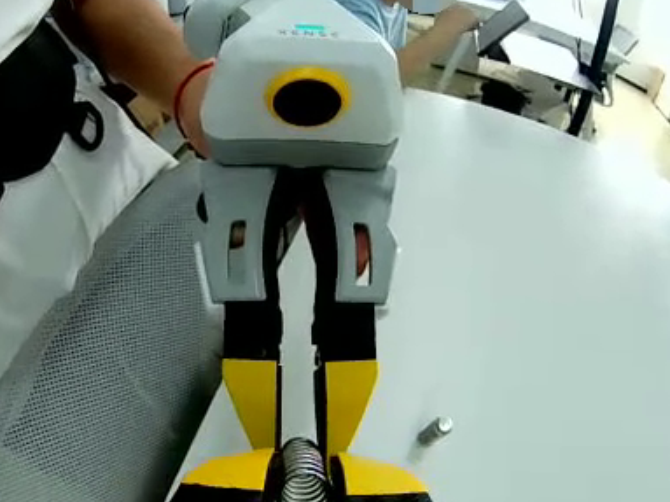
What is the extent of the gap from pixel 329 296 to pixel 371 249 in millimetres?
26

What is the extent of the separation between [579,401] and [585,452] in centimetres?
5.6

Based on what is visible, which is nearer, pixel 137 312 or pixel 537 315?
pixel 137 312

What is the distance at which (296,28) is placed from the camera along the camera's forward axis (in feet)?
0.332

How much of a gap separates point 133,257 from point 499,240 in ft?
1.366

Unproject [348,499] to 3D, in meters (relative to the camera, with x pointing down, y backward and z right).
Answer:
(0.061, -0.077, 0.005)

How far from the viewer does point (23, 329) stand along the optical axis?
0.559 feet

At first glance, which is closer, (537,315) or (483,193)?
(537,315)

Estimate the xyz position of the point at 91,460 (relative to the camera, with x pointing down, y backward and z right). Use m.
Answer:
(0.176, -0.226, -0.201)

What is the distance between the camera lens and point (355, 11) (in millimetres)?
640

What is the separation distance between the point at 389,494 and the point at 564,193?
0.590 metres

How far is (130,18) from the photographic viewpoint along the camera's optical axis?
0.213 m

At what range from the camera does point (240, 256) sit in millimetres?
140

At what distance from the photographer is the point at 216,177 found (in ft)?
0.497

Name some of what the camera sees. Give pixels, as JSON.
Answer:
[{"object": "mesh chair", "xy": [97, 408]}]

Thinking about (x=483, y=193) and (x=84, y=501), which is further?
(x=483, y=193)

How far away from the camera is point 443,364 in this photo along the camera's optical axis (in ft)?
1.117

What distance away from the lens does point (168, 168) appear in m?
0.316
